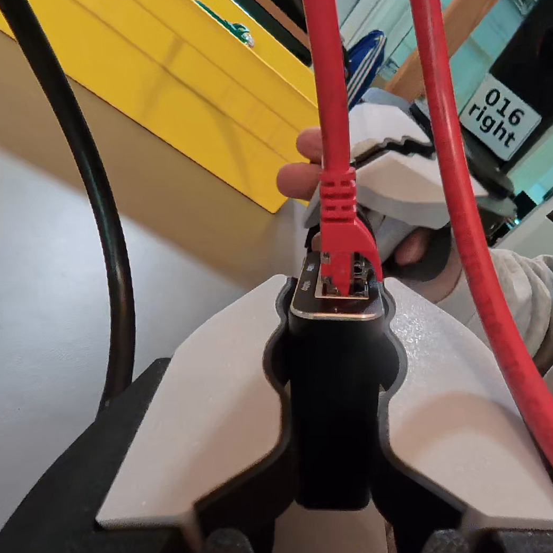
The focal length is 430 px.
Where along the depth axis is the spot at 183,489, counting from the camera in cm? 6.8
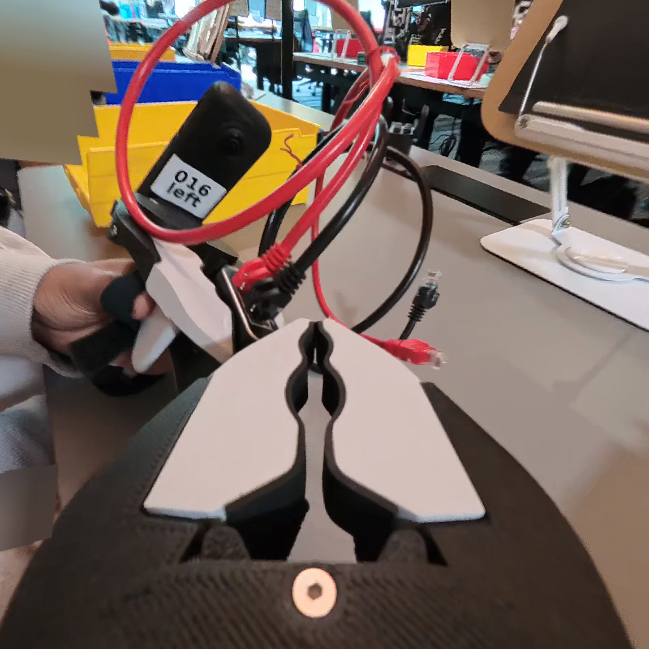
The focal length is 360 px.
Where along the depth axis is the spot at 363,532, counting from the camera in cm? 7.1
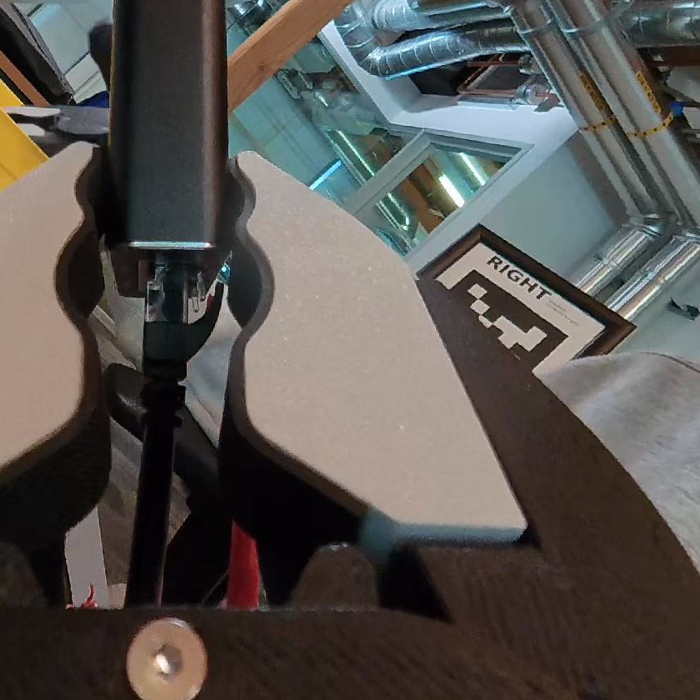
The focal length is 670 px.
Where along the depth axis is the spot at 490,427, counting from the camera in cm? 8.2
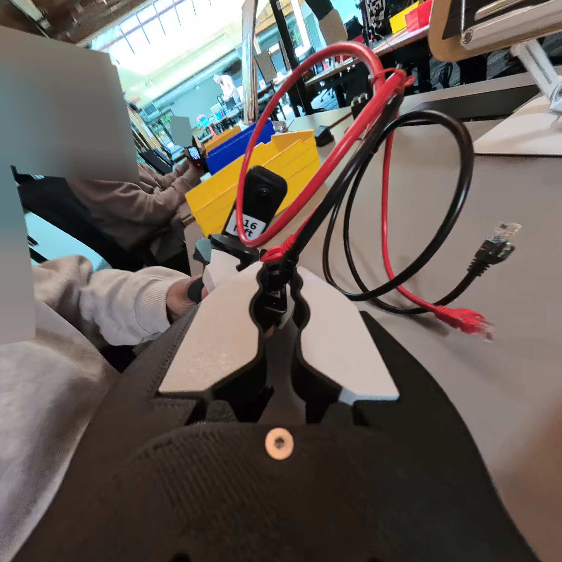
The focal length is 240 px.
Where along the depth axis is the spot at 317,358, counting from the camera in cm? 7.5
